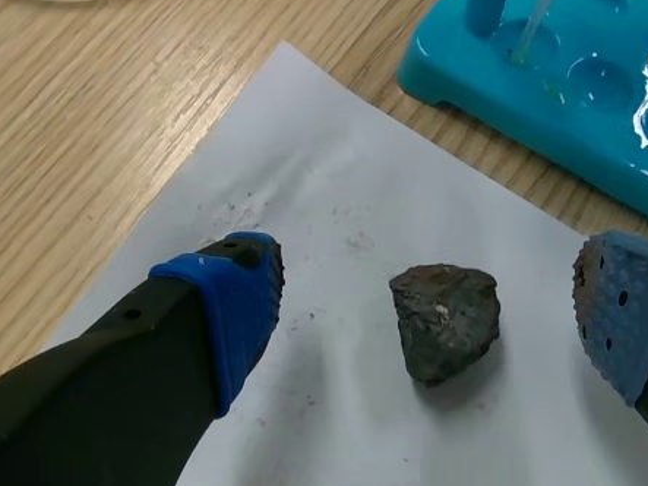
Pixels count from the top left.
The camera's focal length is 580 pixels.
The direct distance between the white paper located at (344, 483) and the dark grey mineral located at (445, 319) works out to 0.041 meters.
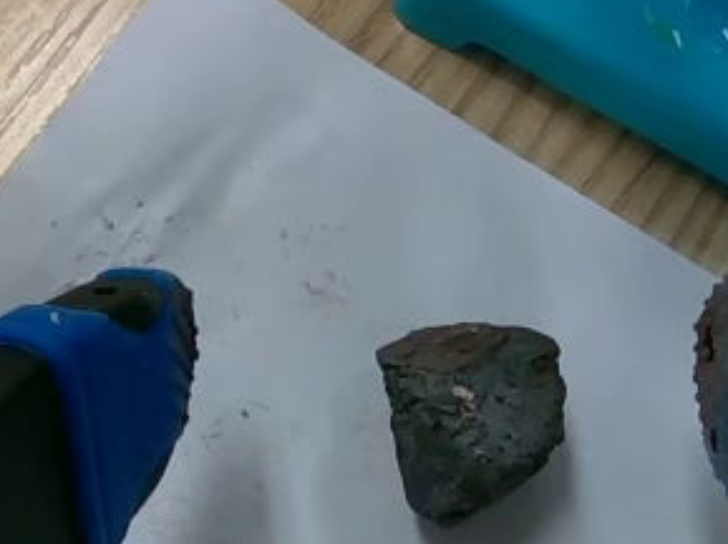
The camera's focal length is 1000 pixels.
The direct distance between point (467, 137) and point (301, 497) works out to 0.059 meters.
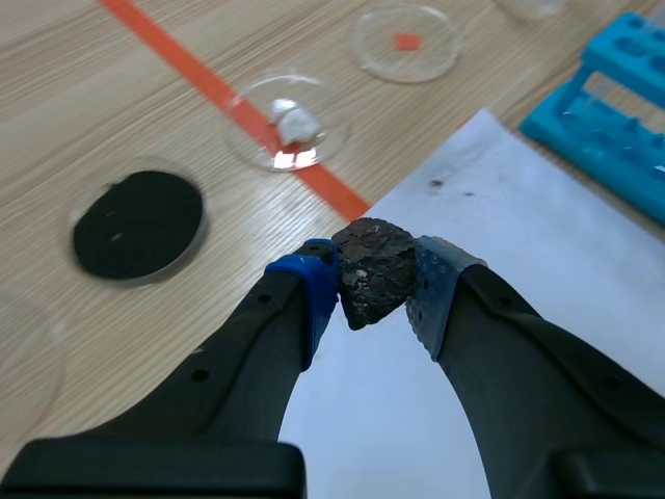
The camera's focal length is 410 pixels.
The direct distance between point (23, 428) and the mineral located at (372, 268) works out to 0.200 meters.
